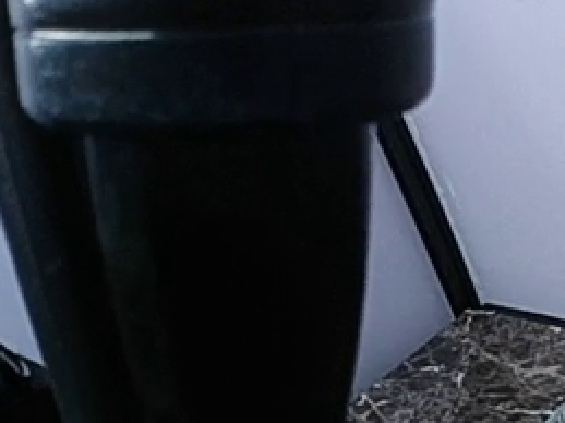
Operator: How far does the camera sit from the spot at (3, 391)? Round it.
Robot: 12 centimetres
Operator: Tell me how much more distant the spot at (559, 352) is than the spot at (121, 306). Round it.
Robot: 68 centimetres
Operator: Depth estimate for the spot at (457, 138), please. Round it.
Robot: 84 centimetres
